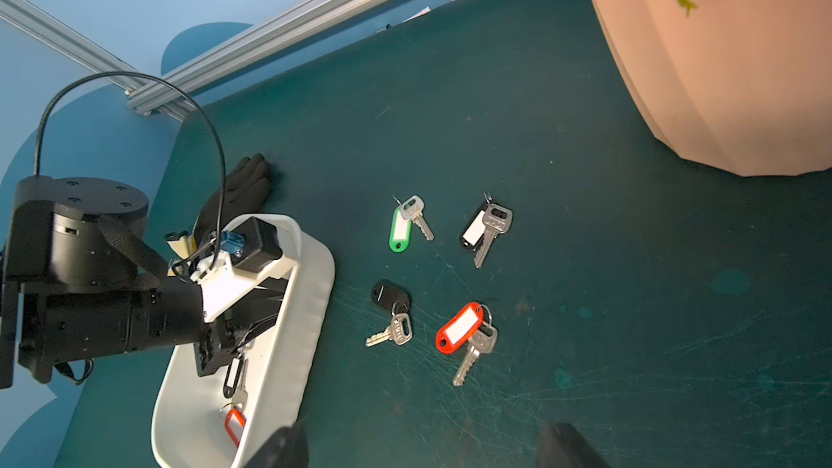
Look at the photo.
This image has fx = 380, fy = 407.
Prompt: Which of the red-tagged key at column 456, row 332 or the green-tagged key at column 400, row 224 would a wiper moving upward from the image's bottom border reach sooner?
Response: the red-tagged key

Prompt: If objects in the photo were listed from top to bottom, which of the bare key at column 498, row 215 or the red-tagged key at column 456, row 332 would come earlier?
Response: the bare key

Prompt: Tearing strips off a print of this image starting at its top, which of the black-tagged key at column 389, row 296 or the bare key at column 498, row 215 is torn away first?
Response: the bare key

